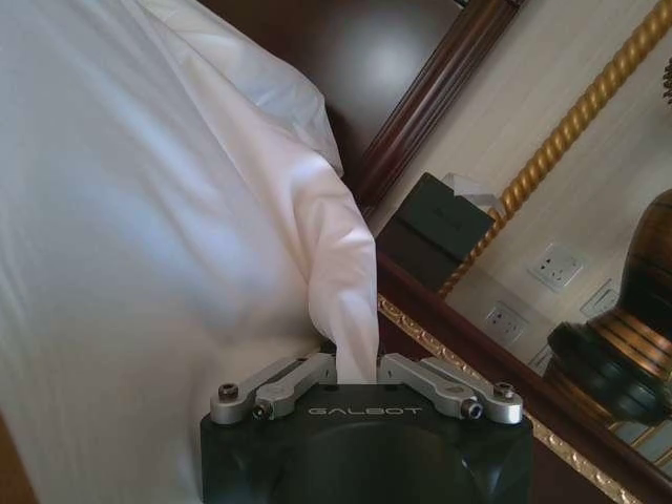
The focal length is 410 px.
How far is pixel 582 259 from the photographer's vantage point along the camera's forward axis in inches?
35.52

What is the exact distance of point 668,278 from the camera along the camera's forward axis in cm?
50.5

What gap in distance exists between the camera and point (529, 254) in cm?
93.6

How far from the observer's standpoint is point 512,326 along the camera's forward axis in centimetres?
95.3

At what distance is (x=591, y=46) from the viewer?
2.661 feet

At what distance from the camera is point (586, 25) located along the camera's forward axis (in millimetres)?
812
